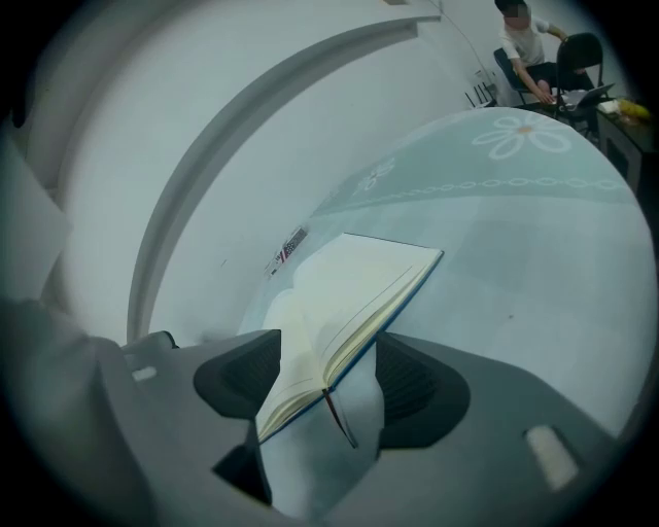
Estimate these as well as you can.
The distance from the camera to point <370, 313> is 13.0 cm.
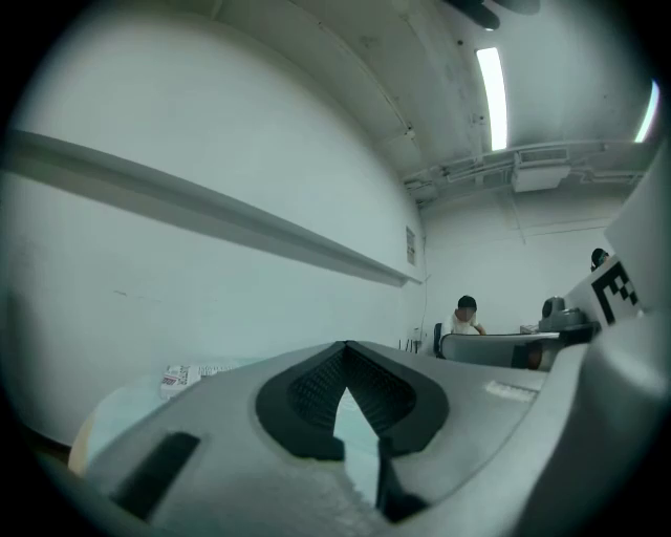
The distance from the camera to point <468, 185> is 221.0 cm.
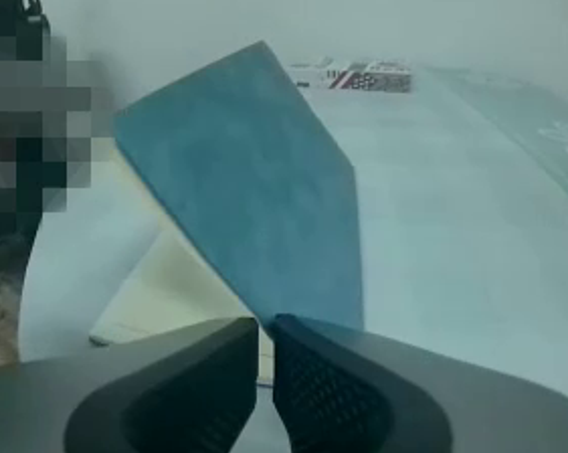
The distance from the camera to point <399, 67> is 54.2 cm.
